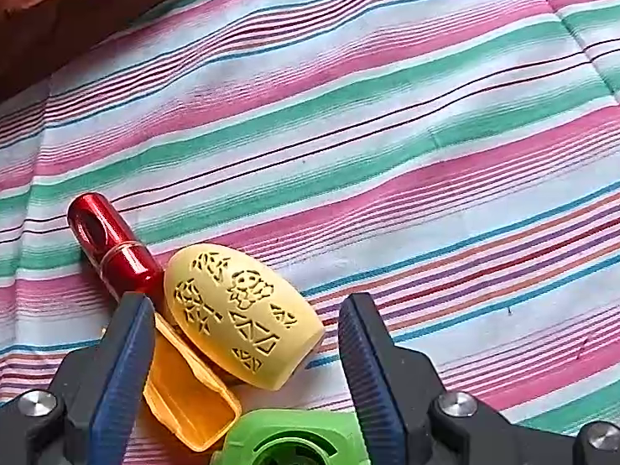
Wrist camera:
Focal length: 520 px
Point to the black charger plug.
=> Black charger plug not found
Quick one: depth of the striped bed at column 509, row 52? Spell it out.
=> Twenty-four centimetres
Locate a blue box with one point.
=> Not in frame
Quick one: is the yellow egg under 3 centimetres wide? Reply YES or NO.
=> NO
Locate the red tube with one point.
=> column 115, row 245
